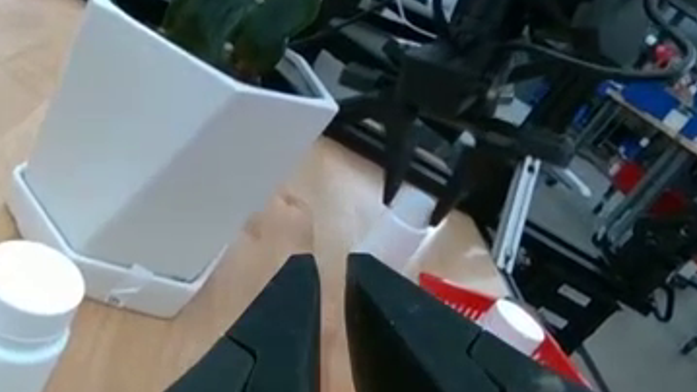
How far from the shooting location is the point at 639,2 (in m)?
0.424

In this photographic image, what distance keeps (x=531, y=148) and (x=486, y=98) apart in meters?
0.048

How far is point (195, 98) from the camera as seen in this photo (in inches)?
10.24

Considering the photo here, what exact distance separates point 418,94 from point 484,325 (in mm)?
159

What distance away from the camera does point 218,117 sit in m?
0.264

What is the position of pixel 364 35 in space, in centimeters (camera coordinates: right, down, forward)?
(2.5, -28.4, 111.0)

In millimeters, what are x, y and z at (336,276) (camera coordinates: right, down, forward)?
(-11, 61, 486)

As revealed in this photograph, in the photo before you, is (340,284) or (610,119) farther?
(610,119)

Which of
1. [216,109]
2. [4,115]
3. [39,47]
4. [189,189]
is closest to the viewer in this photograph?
[216,109]

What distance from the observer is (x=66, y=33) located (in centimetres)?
56.4

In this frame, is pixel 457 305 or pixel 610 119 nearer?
pixel 457 305

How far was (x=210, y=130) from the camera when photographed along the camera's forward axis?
268 millimetres

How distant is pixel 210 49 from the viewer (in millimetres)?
291

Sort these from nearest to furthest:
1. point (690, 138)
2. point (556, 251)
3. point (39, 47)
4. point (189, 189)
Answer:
point (189, 189), point (39, 47), point (556, 251), point (690, 138)

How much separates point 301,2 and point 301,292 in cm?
23.9

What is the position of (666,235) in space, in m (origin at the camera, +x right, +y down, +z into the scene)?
(0.380, 0.046, 0.813)

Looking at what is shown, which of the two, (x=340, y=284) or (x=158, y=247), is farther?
(x=340, y=284)

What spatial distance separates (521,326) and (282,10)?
0.247 metres

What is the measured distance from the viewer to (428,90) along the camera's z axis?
0.438 meters

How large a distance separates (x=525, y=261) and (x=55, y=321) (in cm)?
73.4

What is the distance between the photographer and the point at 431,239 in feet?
2.222

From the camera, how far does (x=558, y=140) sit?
0.447 meters

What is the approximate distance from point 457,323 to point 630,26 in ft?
1.321
